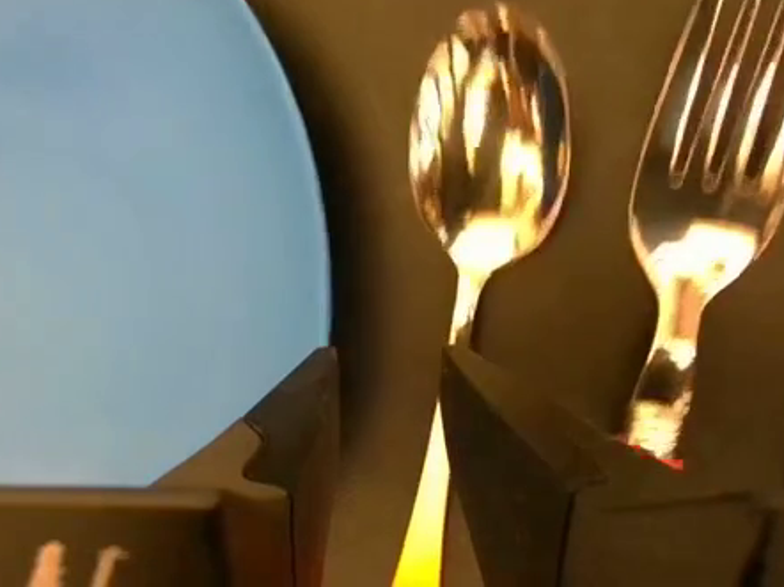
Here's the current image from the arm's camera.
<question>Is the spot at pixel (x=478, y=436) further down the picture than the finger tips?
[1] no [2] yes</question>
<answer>[2] yes</answer>
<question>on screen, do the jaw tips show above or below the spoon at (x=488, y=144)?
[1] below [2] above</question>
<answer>[1] below</answer>
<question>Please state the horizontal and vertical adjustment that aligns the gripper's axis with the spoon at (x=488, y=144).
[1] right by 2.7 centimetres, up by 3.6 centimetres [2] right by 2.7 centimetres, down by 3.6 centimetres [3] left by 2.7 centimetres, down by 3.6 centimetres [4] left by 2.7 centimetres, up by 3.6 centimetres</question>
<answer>[1] right by 2.7 centimetres, up by 3.6 centimetres</answer>
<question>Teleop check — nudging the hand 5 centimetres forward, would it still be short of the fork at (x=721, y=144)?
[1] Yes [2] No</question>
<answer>[2] No</answer>
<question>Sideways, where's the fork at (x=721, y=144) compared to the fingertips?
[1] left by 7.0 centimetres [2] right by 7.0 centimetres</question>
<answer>[2] right by 7.0 centimetres</answer>
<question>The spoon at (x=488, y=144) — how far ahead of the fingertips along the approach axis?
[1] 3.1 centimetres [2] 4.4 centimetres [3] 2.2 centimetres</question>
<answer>[2] 4.4 centimetres</answer>
